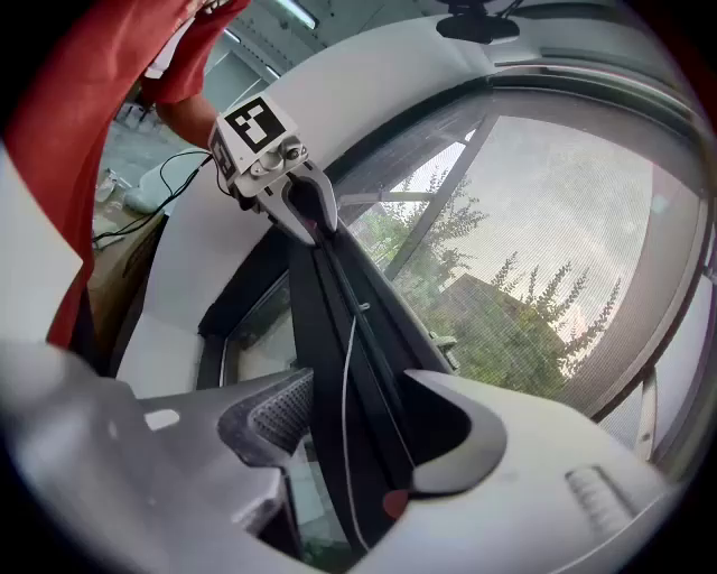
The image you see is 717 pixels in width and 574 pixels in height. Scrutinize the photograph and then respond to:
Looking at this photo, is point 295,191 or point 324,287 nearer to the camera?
point 324,287

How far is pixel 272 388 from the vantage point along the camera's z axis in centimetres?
6.2

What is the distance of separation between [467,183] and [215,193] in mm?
712

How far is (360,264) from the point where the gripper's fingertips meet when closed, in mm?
83

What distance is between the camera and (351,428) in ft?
0.301

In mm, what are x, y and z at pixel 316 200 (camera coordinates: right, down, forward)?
(-57, -123, 223)

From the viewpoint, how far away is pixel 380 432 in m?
0.081

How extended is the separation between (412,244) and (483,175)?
1.076 ft

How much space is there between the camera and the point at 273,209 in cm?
18.1

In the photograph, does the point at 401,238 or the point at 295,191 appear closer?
the point at 295,191

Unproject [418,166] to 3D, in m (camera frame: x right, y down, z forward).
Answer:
(0.184, -0.360, 0.430)

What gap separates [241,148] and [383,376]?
9.14 inches

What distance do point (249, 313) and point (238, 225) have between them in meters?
0.339

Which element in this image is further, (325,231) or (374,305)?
(325,231)

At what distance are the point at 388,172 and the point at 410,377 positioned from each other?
493 mm

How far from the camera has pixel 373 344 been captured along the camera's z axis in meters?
0.110

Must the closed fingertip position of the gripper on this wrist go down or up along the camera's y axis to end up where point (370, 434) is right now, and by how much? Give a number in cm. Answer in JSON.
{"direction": "down", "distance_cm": 3.6}

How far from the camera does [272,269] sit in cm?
49.3

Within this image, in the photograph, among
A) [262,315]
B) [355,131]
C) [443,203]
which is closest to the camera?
[355,131]

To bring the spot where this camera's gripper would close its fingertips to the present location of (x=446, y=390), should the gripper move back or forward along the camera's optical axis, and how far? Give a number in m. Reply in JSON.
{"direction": "back", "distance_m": 0.049}

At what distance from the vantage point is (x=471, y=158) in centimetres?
41.7

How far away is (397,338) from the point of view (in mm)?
107

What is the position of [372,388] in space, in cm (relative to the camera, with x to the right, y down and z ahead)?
(1.0, 6.4, 9.8)

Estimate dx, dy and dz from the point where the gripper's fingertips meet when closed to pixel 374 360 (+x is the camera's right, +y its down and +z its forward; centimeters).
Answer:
(1.9, -0.6, -0.2)

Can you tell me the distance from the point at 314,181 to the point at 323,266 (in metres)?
0.131

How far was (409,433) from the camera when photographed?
0.241 feet

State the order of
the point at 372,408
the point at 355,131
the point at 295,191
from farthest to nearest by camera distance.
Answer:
the point at 355,131 → the point at 295,191 → the point at 372,408
